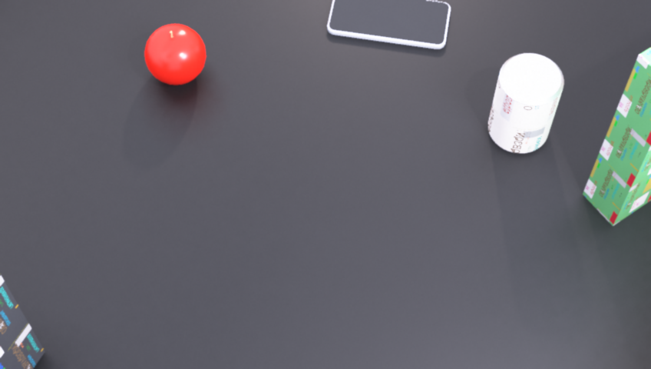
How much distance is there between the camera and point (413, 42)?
1413mm

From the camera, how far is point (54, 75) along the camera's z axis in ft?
4.58

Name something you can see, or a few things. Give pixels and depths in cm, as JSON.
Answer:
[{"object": "can", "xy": [525, 102], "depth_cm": 124.4}]

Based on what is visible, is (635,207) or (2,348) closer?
(2,348)

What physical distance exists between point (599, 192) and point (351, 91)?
332 mm

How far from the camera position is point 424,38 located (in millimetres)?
1415

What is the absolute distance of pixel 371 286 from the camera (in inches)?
49.01

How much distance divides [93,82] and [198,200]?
0.734 feet

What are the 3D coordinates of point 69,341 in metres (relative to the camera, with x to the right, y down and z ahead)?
(-0.283, 0.173, 1.210)

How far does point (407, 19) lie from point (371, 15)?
1.87 inches

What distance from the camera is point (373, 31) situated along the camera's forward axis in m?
1.42

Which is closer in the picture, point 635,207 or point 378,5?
point 635,207

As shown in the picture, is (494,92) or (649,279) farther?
(494,92)

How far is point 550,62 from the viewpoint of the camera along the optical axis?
126.9cm

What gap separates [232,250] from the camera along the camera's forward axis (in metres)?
1.27

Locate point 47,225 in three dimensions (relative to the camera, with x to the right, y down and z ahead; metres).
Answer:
(-0.325, 0.048, 1.285)

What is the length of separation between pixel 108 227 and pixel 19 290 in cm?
12.3

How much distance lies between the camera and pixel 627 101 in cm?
112.8
